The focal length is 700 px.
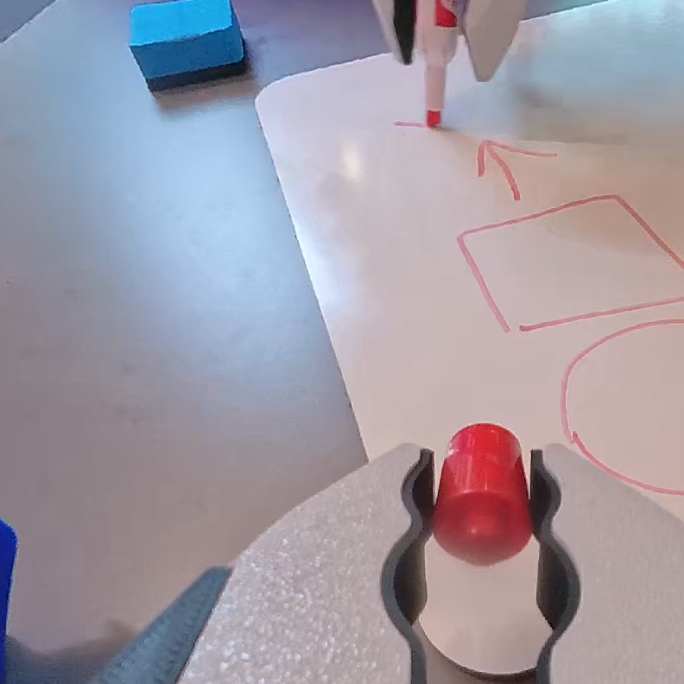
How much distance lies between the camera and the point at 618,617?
7.6 cm

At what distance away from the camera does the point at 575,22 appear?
383 mm

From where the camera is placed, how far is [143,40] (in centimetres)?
40.0

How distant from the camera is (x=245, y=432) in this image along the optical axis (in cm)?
22.5

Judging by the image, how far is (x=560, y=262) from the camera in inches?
9.85

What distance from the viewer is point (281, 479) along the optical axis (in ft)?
0.682

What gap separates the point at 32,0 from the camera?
533 mm

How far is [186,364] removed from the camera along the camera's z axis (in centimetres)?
25.4
